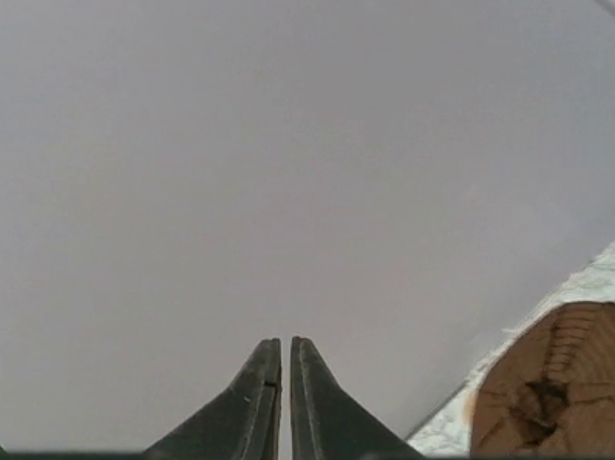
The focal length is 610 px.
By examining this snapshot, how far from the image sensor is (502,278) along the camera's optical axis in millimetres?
533

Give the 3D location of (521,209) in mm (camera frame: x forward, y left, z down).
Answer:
(505, -176, -17)

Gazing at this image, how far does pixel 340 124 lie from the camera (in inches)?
18.74

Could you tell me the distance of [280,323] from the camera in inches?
21.87

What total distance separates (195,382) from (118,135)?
25.1 cm

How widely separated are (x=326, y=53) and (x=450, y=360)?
0.304 metres

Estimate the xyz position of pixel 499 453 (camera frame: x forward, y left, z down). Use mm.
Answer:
(304, -98, 114)

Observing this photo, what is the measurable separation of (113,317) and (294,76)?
0.902 ft

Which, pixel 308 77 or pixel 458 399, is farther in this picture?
pixel 458 399

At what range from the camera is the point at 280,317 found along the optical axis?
0.553 m

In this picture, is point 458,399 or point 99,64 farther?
point 458,399

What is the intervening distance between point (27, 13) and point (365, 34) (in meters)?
0.244

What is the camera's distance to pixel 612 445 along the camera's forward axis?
248 mm

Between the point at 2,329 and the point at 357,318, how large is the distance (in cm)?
33.6

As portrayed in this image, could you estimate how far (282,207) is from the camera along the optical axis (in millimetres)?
506

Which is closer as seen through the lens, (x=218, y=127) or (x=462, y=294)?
(x=218, y=127)

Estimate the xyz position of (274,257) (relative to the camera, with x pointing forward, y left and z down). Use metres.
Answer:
(0.526, 0.029, 0.024)

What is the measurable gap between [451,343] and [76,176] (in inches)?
14.29

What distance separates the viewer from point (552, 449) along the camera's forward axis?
0.892 ft

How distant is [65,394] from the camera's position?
0.594 meters

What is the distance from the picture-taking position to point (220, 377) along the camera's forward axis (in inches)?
22.95
